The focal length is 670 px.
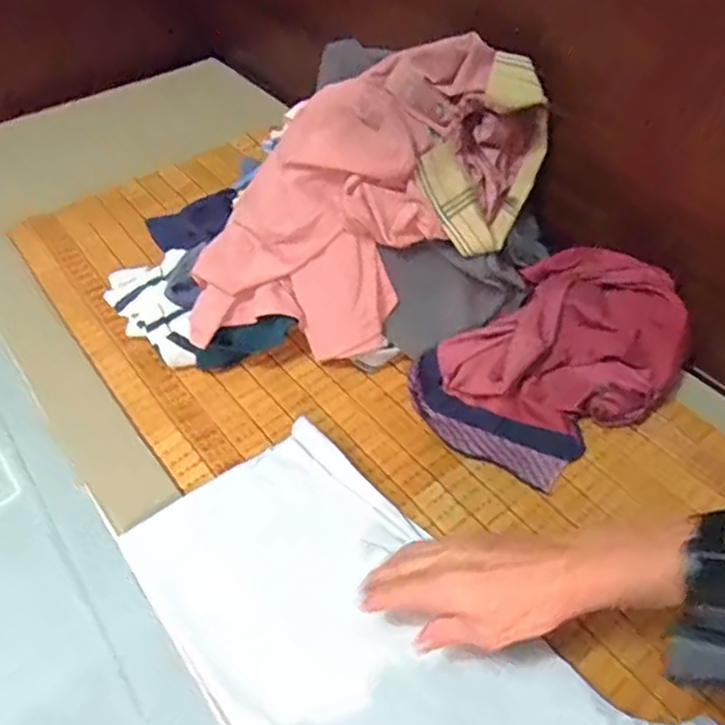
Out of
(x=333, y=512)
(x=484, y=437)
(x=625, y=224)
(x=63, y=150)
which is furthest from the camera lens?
(x=63, y=150)

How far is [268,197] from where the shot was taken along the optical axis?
743 millimetres

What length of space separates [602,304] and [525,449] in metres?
0.189

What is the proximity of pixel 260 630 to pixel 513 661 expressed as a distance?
0.207 metres

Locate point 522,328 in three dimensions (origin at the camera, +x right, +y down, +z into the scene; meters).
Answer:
(0.167, -0.036, 0.701)

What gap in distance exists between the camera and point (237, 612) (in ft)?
1.878

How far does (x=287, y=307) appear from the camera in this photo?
28.51 inches

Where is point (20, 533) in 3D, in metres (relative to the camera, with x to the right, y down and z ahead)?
(-0.632, 0.316, 1.239)

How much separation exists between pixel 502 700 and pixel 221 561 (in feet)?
0.862

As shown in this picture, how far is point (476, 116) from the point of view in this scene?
73.4 centimetres

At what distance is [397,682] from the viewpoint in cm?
52.4

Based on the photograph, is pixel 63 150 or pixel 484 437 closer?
pixel 484 437

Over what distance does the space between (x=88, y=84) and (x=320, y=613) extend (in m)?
1.113

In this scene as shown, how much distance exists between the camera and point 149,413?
0.712 m

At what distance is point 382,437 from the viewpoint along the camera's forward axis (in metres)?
0.693

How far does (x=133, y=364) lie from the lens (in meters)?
0.754

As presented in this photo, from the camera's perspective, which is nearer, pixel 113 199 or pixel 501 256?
pixel 501 256

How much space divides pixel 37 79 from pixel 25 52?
46 millimetres

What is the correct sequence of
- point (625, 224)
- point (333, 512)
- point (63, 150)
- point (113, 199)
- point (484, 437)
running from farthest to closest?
point (63, 150)
point (113, 199)
point (625, 224)
point (484, 437)
point (333, 512)

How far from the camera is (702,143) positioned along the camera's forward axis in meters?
0.659

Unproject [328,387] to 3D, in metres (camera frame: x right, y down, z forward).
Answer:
(-0.038, 0.028, 0.740)

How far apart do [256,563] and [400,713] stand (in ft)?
0.581
